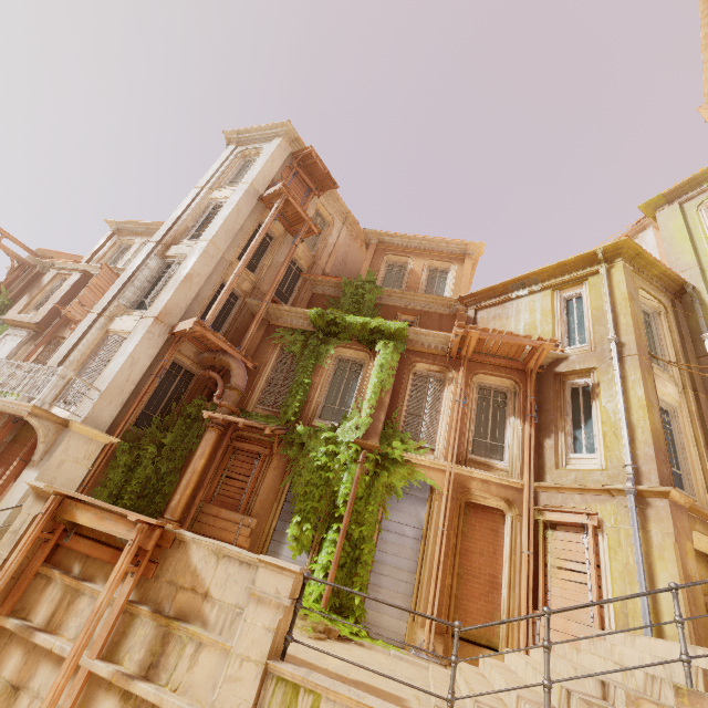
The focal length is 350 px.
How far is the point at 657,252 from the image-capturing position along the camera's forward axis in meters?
20.5

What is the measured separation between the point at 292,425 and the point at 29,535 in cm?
694

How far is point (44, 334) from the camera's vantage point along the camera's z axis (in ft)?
60.2

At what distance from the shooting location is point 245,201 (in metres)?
15.3

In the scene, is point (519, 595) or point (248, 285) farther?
point (248, 285)

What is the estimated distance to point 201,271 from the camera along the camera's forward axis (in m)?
13.3

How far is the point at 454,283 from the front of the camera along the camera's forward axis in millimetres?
17703

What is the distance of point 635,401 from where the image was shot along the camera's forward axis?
31.5 feet

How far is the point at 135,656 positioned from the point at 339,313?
34.4ft

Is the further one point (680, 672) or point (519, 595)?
point (519, 595)

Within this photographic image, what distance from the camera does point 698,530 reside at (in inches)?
326

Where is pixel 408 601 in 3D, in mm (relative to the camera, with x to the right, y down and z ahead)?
(1427, 6444, 9227)

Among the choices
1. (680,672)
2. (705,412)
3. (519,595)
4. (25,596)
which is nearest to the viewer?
(680,672)

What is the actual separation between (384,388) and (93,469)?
8.74 metres

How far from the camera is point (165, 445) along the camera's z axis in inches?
440

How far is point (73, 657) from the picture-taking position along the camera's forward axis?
4.44m

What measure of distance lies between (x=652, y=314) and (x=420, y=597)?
40.4 feet

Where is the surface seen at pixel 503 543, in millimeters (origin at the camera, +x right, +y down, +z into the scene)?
(4208, 5326, 9938)

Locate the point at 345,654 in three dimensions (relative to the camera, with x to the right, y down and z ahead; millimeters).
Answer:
(-154, 5581, 6578)

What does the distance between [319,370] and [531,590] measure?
28.9 ft

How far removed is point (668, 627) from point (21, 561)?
37.9 feet

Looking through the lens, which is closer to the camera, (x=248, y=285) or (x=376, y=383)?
(x=376, y=383)

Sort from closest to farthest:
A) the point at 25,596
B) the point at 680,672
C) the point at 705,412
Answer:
1. the point at 680,672
2. the point at 25,596
3. the point at 705,412
